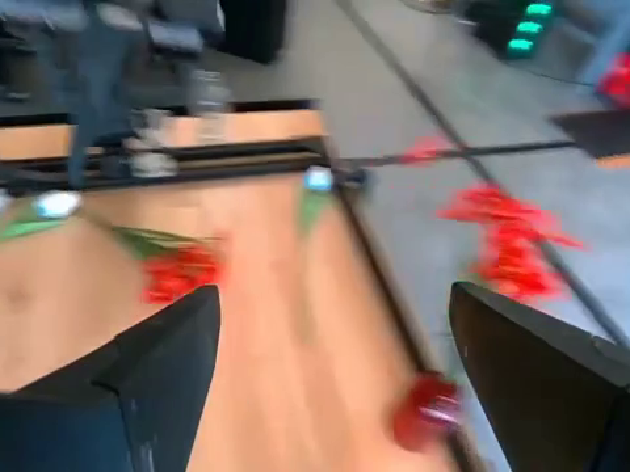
* **the point at 406,144 vs the point at 189,278 farther:** the point at 406,144
* **range to the point at 609,307:** 183.7 cm
* **range offset the point at 400,325 behind the point at 133,348:** 54.4 cm
* **depth to the point at 43,336:** 52.5 cm
